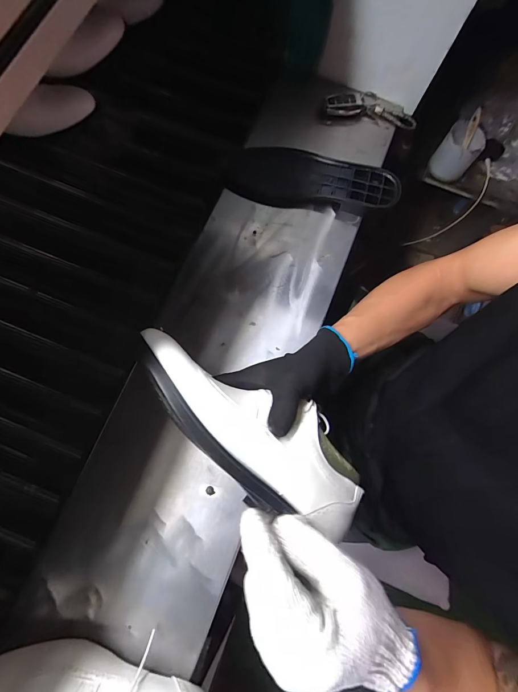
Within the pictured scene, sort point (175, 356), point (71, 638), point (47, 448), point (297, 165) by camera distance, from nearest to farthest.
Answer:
1. point (175, 356)
2. point (71, 638)
3. point (47, 448)
4. point (297, 165)

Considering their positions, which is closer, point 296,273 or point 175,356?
point 175,356

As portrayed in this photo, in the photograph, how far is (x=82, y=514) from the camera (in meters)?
0.424

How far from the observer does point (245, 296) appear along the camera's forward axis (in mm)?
503

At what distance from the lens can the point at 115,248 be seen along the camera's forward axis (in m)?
0.552

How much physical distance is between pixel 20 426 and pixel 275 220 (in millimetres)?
507

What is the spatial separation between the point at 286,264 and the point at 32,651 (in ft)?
1.912

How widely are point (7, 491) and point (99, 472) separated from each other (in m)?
0.148

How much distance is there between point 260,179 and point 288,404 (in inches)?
15.46

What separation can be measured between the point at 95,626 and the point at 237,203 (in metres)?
0.617

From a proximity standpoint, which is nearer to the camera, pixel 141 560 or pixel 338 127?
pixel 141 560

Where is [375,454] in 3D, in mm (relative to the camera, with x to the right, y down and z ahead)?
(164, 152, 458)

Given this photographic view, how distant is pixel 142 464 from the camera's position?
17.63 inches

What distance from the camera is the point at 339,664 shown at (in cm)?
19.0

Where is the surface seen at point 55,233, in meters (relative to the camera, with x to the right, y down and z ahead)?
(-0.344, -0.190, 0.548)

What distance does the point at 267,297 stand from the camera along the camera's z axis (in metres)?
0.506

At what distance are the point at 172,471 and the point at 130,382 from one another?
0.136 m

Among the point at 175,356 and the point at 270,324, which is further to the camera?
the point at 270,324

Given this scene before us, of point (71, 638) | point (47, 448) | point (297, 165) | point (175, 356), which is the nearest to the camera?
point (175, 356)

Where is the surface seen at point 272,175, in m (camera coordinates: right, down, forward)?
(0.022, -0.280, 0.532)

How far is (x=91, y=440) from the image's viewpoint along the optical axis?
1.564 feet

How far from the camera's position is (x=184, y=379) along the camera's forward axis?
0.307 metres

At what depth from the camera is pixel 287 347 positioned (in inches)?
19.29
